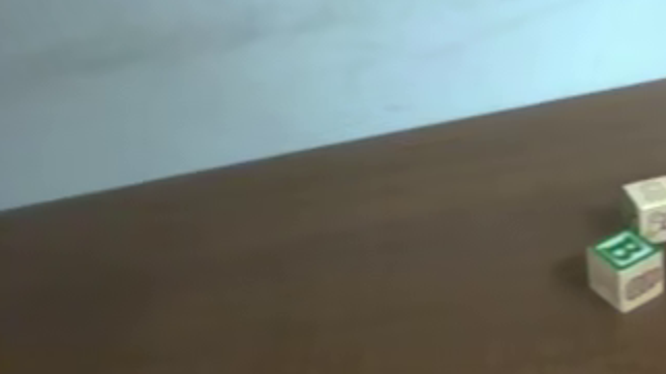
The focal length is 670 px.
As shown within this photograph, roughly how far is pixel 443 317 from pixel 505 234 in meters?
0.09

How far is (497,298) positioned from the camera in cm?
40.0

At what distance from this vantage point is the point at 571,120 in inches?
22.40

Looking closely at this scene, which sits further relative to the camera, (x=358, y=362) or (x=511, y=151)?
(x=511, y=151)

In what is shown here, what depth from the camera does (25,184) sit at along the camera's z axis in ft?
2.31

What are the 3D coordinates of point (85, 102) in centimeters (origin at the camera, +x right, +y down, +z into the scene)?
(-22.8, -7.9, 65.4)

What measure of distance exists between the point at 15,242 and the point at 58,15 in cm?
21.2

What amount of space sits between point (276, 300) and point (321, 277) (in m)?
0.04

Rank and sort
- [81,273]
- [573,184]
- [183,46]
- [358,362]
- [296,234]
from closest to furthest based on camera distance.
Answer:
[358,362]
[573,184]
[296,234]
[81,273]
[183,46]

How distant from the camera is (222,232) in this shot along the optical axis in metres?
0.56

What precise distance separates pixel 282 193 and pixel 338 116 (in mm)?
98

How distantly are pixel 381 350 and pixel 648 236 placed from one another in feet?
0.58

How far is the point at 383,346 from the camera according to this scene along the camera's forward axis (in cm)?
39.5

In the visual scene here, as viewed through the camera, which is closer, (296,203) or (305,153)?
(296,203)

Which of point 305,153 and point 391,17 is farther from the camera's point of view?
point 305,153

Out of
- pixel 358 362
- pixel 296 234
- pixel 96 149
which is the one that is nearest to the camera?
pixel 358 362

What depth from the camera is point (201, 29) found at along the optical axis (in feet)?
2.00

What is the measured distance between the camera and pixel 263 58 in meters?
0.62

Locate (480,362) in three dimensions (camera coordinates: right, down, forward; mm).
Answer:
(81, 97, 361)

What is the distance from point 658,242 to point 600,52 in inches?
9.74

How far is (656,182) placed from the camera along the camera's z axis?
40.4cm

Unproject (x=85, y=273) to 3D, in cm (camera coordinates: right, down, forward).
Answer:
(-19.9, 7.1, 56.9)

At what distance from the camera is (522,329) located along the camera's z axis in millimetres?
372
